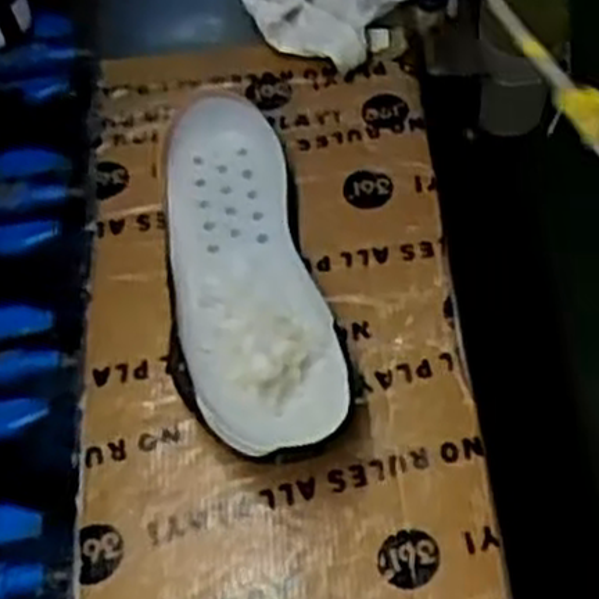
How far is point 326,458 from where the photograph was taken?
2.098 feet

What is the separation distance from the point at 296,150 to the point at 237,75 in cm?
7.9

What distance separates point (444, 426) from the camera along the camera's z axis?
0.650 metres

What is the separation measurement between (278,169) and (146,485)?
0.701ft

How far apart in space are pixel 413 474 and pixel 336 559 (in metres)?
0.065

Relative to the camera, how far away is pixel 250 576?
61.4 centimetres

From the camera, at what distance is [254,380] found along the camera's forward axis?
637 mm

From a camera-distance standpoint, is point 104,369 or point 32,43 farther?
point 32,43

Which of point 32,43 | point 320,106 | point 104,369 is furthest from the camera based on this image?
point 32,43

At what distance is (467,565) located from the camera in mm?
611

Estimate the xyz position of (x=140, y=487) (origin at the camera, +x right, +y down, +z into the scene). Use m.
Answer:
(-0.089, 0.106, 0.646)

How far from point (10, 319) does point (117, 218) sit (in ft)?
0.321

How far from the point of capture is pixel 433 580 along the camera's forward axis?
23.91 inches

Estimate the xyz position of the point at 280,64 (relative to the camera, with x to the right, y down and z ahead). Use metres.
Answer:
(-0.014, -0.168, 0.782)

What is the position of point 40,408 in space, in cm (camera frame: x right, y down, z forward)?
(-16.2, 6.8, 72.2)

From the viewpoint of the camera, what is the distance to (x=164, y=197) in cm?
72.7

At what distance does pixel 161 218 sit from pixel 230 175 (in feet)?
0.176

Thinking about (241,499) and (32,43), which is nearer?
(241,499)

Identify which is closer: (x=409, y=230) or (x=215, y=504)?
(x=215, y=504)

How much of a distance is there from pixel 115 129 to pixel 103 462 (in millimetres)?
241

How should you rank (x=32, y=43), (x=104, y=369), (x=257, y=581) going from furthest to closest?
(x=32, y=43) > (x=104, y=369) > (x=257, y=581)

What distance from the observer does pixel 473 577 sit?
23.92 inches

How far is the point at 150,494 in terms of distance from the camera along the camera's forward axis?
64.4 cm
